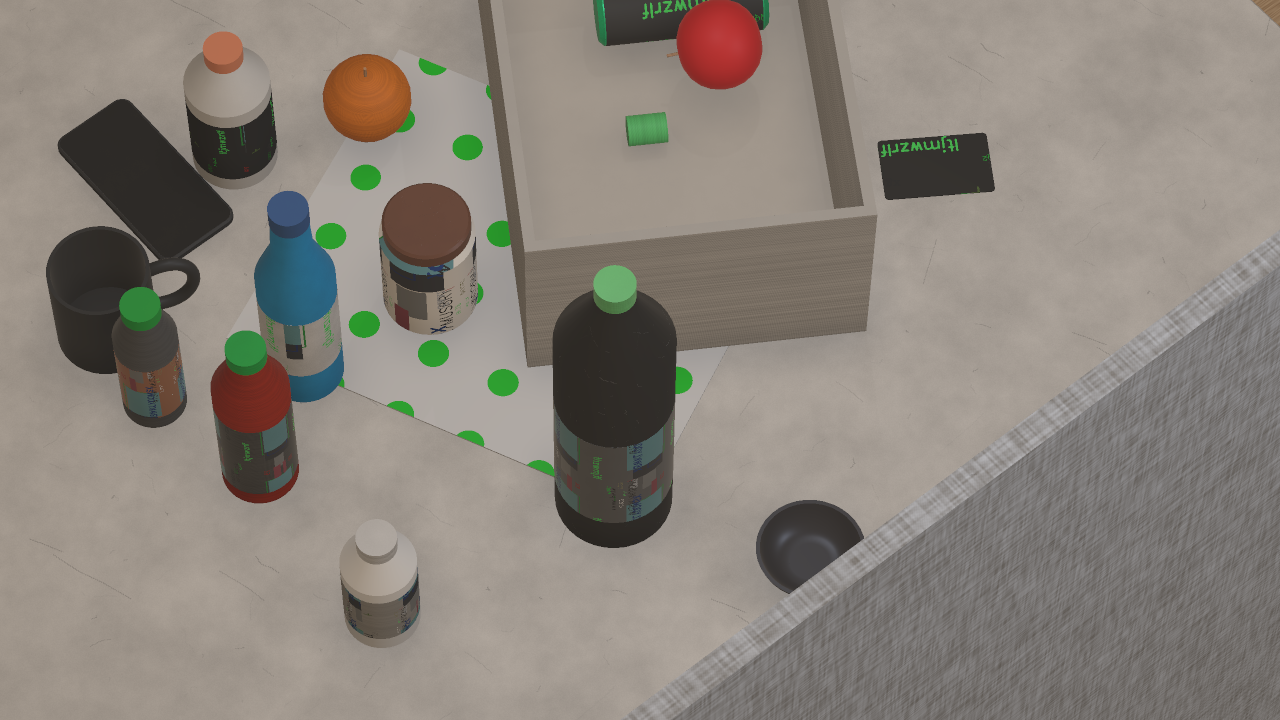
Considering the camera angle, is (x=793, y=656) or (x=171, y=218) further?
(x=171, y=218)

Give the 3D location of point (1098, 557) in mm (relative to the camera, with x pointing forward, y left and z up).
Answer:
(3386, -318, -137)

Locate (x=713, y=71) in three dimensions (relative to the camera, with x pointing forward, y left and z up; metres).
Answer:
(3.756, -0.057, 0.222)

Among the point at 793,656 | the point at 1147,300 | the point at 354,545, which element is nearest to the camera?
the point at 793,656

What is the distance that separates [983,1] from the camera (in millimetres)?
3871

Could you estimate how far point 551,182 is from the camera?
3.78m

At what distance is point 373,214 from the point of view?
3.77 m

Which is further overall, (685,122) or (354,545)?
(685,122)

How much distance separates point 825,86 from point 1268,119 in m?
0.36

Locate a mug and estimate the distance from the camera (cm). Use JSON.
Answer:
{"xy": [98, 290], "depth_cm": 372.8}

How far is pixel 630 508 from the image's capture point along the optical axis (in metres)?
3.57

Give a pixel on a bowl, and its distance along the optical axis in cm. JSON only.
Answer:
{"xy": [803, 541], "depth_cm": 362.6}

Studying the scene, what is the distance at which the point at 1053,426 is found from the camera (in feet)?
10.31

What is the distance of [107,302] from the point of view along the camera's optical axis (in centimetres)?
372.3

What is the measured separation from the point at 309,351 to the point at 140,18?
38.5cm

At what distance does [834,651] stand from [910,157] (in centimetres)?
73.7

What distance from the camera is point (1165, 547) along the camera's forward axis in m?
3.47

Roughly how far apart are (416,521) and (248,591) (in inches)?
5.36

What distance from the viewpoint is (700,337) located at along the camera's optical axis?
145.46 inches
